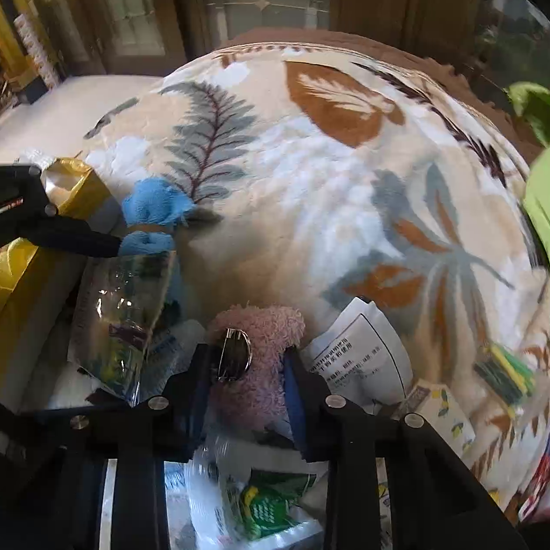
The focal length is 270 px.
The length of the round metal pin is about 0.023 metres.
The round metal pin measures 0.014 metres across.
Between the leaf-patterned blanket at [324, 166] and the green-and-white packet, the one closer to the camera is the green-and-white packet.
